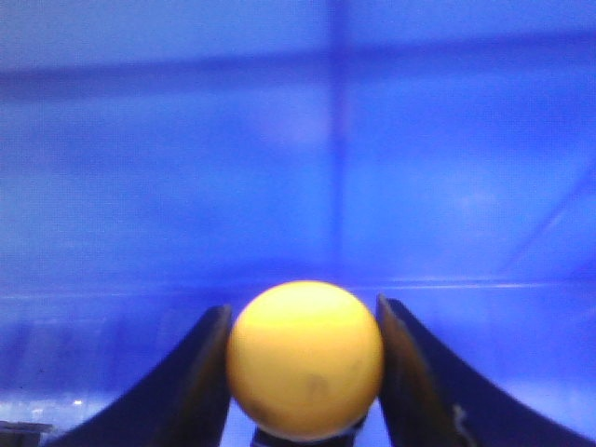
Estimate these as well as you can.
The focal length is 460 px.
<question>Depth comparison between pixel (x=242, y=91) and pixel (x=25, y=158): which is farther? Reply in plain English.</question>
<answer>Pixel (x=25, y=158) sits farther back.</answer>
<question>So how far away from us is the box seen at (x=298, y=141) in this picture (metres)? Reply in plain English.</question>
<answer>The camera is 0.109 m from the box seen at (x=298, y=141).</answer>
<question>How distant is the box seen at (x=298, y=141) from pixel (x=555, y=62) (metres)? Reply in plain English.</question>
<answer>Straight line: 0.054 m.</answer>
<question>How far away from the viewer does the yellow button seen at (x=305, y=358) sit (metres)? Reply in plain English.</question>
<answer>Somewhere near 0.102 m.</answer>
<question>How far back from the lens is pixel (x=495, y=157) (metres)? Reply in plain English.</question>
<answer>The camera is 0.116 m from pixel (x=495, y=157).</answer>
<question>Of pixel (x=56, y=395) and pixel (x=313, y=73), which is a longer way from the camera? Reply in plain English.</question>
<answer>Pixel (x=56, y=395), I'd say.</answer>
<question>Is pixel (x=555, y=62) nearer the camera than pixel (x=125, y=209), or is it the reverse? Reply in plain English.</question>
<answer>Pixel (x=555, y=62), it seems.</answer>
<question>In three-dimensional space, how far apart are the yellow button seen at (x=305, y=358) and pixel (x=495, y=157) (metres)? Reply in plain English.</question>
<answer>It's about 0.068 m.</answer>
